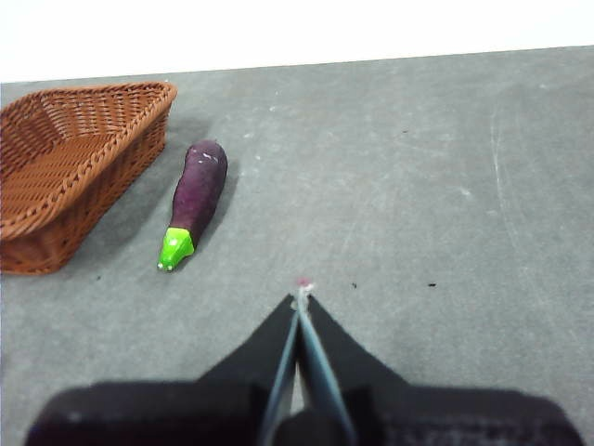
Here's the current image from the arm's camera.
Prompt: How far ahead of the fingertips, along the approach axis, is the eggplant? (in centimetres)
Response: approx. 22.3 centimeters

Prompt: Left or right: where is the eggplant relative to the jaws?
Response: left

